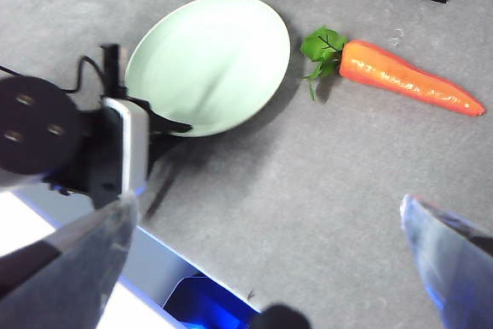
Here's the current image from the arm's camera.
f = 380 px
how far left-right is the carrot relative to the hand
In millimetres, please. Just the number. Count right as positive.
87
Compute the distance along the gripper's forward axis from the finger tips to the green plate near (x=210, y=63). In millimetres, please. Just the number.
349
Left or right of the claw is the green plate?
left
Along the approach vector, what's the offset from the TCP to the carrot (millimetres)? Just the number.
256
